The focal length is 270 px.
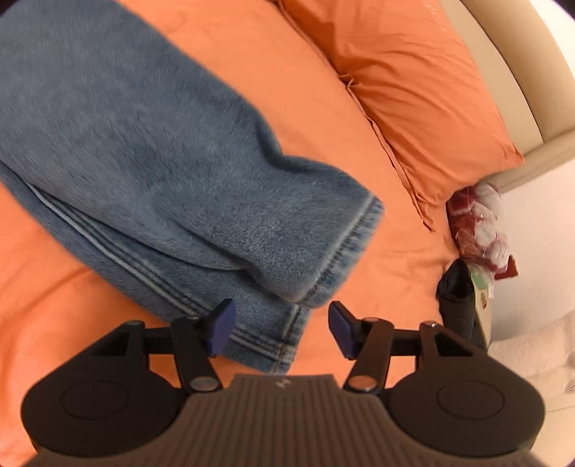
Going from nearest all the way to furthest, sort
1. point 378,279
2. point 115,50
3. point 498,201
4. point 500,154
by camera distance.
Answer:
point 115,50
point 378,279
point 500,154
point 498,201

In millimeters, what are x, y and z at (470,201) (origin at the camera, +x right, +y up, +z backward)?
(450, 99, -542)

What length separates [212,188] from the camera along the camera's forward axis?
0.19 meters

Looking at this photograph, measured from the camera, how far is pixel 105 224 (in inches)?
5.72

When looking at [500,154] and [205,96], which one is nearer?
[205,96]

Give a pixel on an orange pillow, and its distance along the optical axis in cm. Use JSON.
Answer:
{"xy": [413, 90], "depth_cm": 39.0}

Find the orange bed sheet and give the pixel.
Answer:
[54,287]

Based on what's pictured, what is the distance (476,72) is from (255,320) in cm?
63.7

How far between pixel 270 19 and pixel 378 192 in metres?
0.38

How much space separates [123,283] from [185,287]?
0.04m

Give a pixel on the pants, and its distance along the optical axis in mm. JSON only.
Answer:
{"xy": [151, 172], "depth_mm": 169}

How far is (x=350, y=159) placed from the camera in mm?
356

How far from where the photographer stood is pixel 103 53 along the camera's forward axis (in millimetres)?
155

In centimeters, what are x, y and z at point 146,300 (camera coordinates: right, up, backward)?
(-9.4, -3.9, -15.5)

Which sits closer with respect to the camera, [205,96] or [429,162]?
[205,96]

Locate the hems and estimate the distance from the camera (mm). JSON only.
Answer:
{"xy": [288, 323], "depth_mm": 210}

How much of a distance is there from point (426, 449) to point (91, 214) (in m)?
0.19

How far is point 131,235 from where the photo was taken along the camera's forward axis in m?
0.15

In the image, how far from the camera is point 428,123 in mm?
410

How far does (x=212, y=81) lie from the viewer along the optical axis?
217 mm

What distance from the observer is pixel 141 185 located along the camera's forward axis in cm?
16.4
